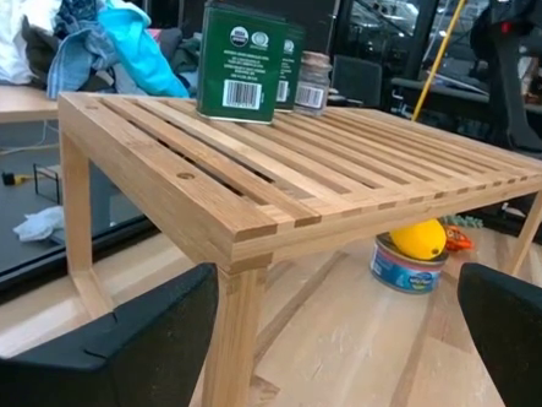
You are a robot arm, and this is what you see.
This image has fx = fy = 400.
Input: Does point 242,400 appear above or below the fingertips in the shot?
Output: below
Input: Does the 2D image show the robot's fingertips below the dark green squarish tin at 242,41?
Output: yes
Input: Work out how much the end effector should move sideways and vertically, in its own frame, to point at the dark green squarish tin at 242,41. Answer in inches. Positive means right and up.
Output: (-2.0, 3.0)
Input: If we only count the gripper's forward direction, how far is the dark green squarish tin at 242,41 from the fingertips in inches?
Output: 8.5
